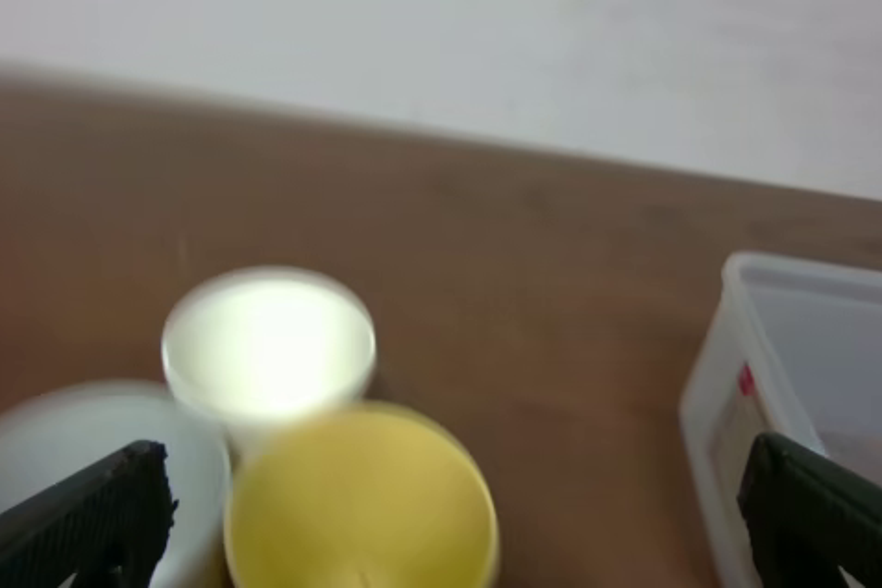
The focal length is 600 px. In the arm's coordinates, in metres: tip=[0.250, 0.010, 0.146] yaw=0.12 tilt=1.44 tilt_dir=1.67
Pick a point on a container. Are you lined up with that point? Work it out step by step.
Container: at (860, 359)
Where the gripper would land if lowered straight down: below the image
Gap right in the image ≈ 0.235 m
Gap up in the image ≈ 0.167 m
Image right, in the arm's axes = (cos(yaw), sin(yaw)) = (cos(0.12), sin(0.12)) = (0.993, 0.120)
Image up, in the arm's axes = (-sin(yaw), cos(yaw)) = (-0.120, 0.993)
Move = gap right · image right + gap up · image up = 0.235 · (0.993, 0.120) + 0.167 · (-0.120, 0.993) = (0.213, 0.194) m
Goal = tip + move = (0.250, 0.010) + (0.213, 0.194) = (0.463, 0.204) m
Length of the move = √(0.213² + 0.194²) = 0.288 m
Lined up (within 0.02 m)? 0.288 ≥ 0.02, so no
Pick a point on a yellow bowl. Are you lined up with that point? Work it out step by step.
Yellow bowl: at (359, 511)
Where the gripper would land if lowered straight down: below the image
Gap right in the image ≈ -0.012 m
Gap up in the image ≈ 0.064 m
Image right, in the arm's axes = (cos(yaw), sin(yaw)) = (cos(0.12), sin(0.12)) = (0.993, 0.120)
Image up, in the arm's axes = (-sin(yaw), cos(yaw)) = (-0.120, 0.993)
Move = gap right · image right + gap up · image up = -0.012 · (0.993, 0.120) + 0.064 · (-0.120, 0.993) = (-0.020, 0.062) m
Goal = tip + move = (0.250, 0.010) + (-0.020, 0.062) = (0.230, 0.072) m
Length of the move = √((-0.020)² + 0.062²) = 0.065 m
Lined up (within 0.02 m)? 0.065 ≥ 0.02, so no
